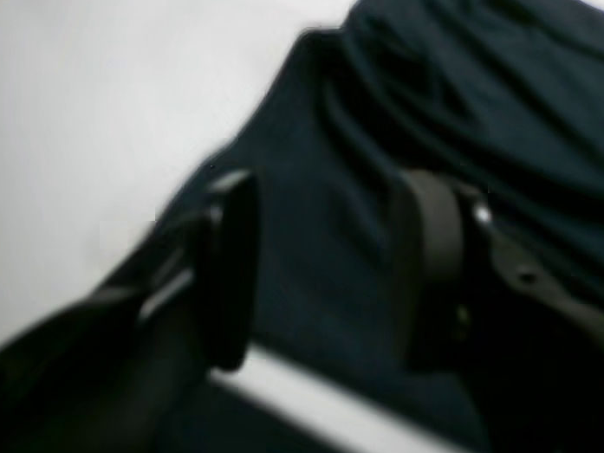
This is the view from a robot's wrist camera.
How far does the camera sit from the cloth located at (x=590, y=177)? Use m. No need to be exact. 0.25 meters
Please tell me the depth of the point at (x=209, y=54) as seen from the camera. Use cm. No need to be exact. 28 centimeters
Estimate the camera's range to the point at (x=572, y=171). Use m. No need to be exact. 0.25 meters
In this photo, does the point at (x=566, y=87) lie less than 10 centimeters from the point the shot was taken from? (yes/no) no
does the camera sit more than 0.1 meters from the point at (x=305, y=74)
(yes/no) yes
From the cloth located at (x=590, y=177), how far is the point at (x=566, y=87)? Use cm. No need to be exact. 7 centimeters
